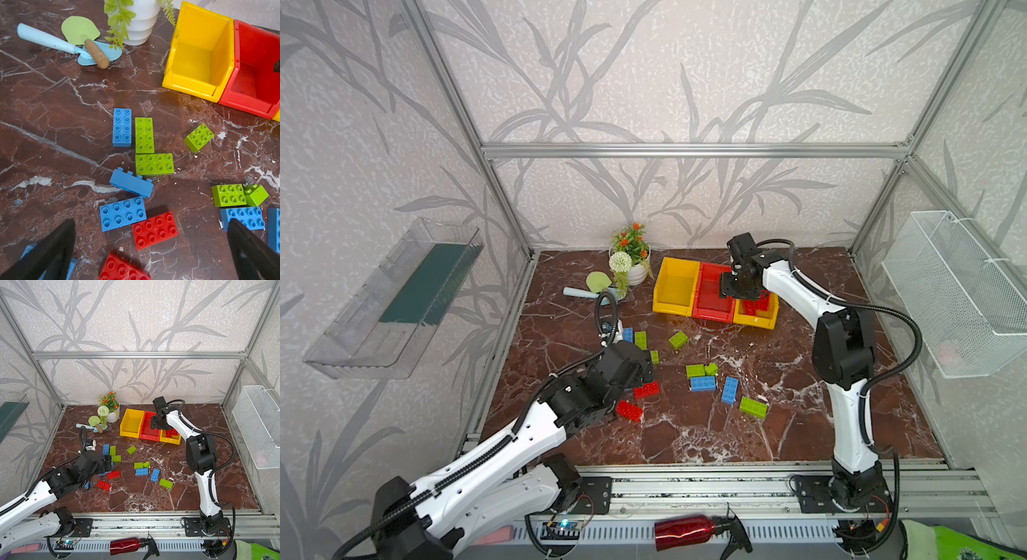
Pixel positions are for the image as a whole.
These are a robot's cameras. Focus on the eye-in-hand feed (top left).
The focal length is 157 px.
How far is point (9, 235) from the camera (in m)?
0.214
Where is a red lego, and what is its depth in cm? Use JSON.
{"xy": [154, 229], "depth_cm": 23.0}
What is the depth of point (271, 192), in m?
0.303
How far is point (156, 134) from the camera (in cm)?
30.4
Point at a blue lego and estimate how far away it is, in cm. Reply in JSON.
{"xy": [122, 213], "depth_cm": 23.0}
